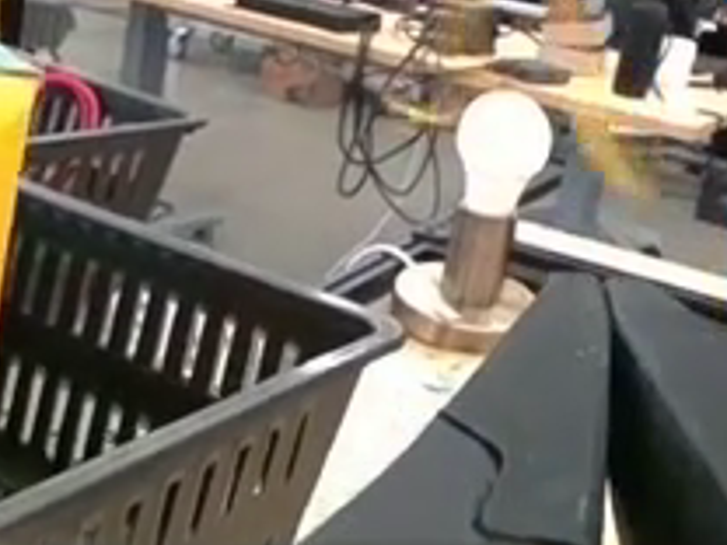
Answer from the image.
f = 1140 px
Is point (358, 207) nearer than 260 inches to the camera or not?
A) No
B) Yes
B) Yes
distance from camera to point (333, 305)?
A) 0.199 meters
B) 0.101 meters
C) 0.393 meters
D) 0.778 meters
A) 0.199 meters
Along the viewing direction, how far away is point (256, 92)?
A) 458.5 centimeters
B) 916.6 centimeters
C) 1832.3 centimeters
A) 458.5 centimeters
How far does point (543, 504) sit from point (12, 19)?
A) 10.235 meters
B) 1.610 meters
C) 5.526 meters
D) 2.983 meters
D) 2.983 meters
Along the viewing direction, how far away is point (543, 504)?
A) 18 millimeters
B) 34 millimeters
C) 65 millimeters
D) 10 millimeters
C) 65 millimeters
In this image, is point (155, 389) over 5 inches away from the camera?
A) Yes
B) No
A) Yes
